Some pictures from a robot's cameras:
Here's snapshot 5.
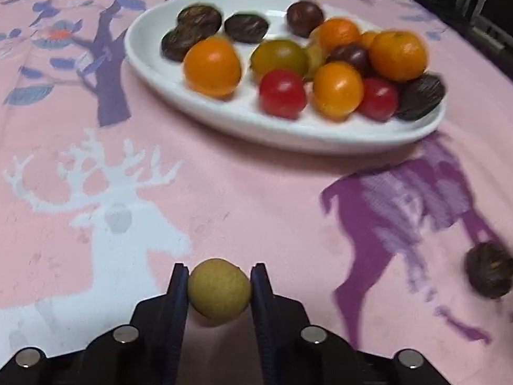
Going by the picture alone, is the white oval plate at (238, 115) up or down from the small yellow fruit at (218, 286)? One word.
up
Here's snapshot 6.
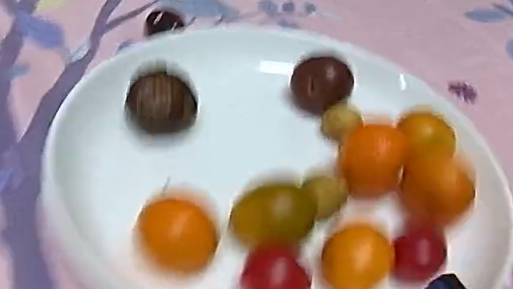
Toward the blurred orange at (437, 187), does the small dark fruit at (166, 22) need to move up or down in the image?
down
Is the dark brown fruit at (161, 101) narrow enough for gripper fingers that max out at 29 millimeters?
no
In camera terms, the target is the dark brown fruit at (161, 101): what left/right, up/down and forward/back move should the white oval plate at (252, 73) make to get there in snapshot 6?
57 millimeters left, 22 millimeters down and 54 millimeters back
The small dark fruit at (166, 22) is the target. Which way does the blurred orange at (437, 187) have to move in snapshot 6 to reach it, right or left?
left
